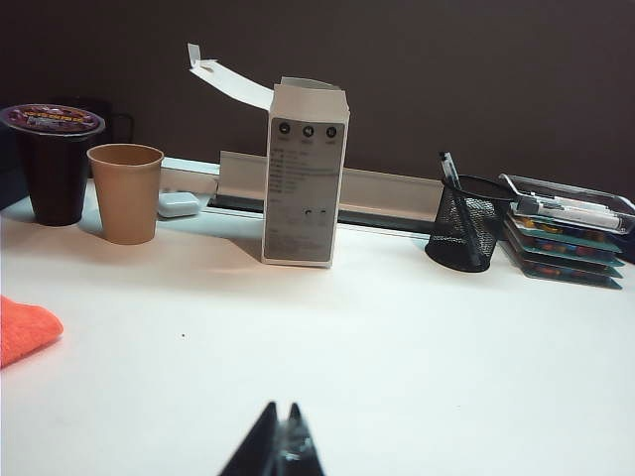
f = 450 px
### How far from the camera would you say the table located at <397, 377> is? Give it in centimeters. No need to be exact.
Roughly 36 cm

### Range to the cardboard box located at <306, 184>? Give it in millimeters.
Roughly 458 mm

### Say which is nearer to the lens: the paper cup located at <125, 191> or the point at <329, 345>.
The point at <329, 345>

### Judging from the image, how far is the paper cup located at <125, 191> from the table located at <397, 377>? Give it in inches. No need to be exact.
Roughly 13 in

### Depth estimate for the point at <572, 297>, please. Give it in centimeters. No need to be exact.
Roughly 53 cm

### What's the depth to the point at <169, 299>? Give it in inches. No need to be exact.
Roughly 16 in

